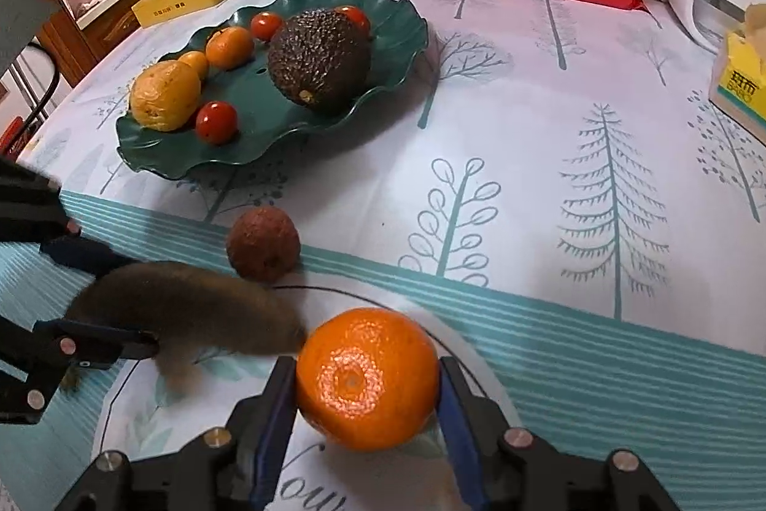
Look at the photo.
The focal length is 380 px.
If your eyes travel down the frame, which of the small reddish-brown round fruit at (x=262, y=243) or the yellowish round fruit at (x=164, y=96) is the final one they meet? the small reddish-brown round fruit
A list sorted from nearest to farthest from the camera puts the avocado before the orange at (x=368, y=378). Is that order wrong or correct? wrong
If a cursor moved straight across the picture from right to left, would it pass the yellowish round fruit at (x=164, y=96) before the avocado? no
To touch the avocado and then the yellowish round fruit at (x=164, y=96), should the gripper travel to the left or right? left
